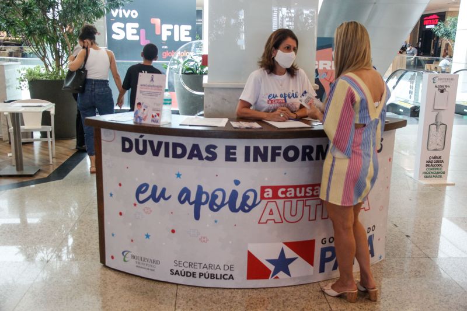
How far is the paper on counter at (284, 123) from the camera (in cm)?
277.9
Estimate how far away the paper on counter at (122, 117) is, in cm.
290.4
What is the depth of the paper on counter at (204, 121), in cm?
279.9
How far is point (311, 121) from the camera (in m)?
3.03
